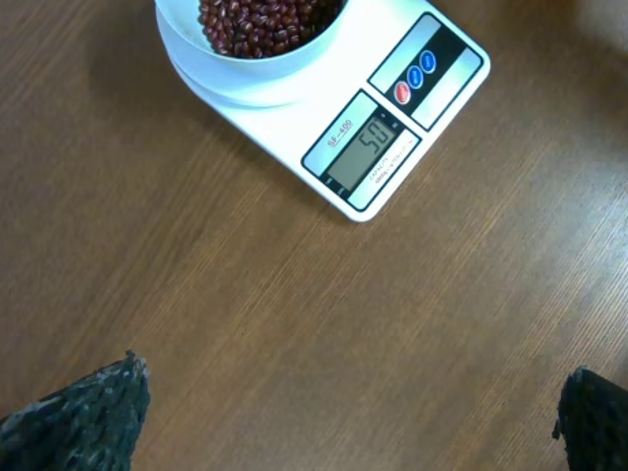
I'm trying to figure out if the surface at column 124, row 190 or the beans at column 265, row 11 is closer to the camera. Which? the beans at column 265, row 11
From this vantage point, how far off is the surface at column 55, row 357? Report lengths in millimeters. 332 mm
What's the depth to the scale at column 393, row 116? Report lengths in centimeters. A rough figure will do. 30 cm
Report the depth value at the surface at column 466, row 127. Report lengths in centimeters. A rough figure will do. 31 cm
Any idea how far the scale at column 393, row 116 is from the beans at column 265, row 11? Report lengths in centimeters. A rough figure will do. 11 cm
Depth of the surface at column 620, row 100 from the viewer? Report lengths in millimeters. 304 mm
